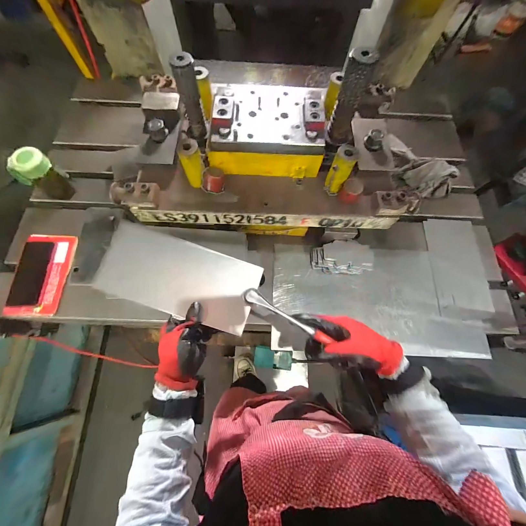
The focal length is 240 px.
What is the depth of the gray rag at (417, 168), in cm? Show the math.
Edges: (386, 140), (459, 175)
Physical size ≈ 22.4 cm
Size in pixels = √((459 − 386)² + (175 − 140)²) = 81 px
Distance = focal length × physical size ÷ size in pixels = 240 × 22.4 ÷ 81 = 66.4 cm
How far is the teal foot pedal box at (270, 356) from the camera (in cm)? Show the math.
Edges: (253, 356), (292, 359)
Physical size ≈ 19.5 cm
Size in pixels = √((292 − 253)² + (359 − 356)²) = 39 px
Distance = focal length × physical size ÷ size in pixels = 240 × 19.5 ÷ 39 = 120.0 cm
